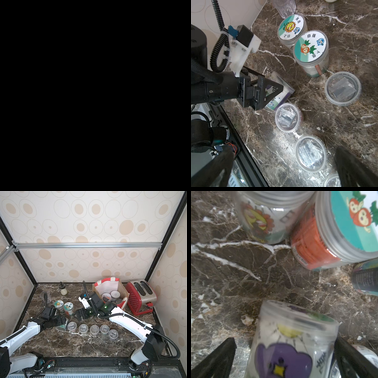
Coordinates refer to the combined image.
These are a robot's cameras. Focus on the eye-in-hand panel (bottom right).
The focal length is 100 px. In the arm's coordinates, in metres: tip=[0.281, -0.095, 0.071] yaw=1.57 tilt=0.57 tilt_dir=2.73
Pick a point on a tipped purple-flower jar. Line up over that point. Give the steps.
Tipped purple-flower jar: at (290, 345)
Where the gripper would land: (284, 343)
Gap right in the picture ~ -0.002 m
Gap up in the picture ~ 0.010 m
Picture right, in the arm's axes = (cos(yaw), sin(yaw)) = (cos(1.57), sin(1.57)) = (0.001, 1.000)
Picture up, in the arm's axes = (-sin(yaw), cos(yaw)) = (-1.000, 0.001)
Move = gap right * picture right + gap up * picture up = -0.002 * (0.001, 1.000) + 0.010 * (-1.000, 0.001) = (-0.010, -0.002) m
Goal = tip + move = (0.281, -0.095) + (-0.010, -0.002) = (0.271, -0.097) m
Length of the move = sqrt((-0.010)**2 + (-0.002)**2) = 0.010 m
Lined up to begin with (within 0.02 m)? 0.010 < 0.02, so yes
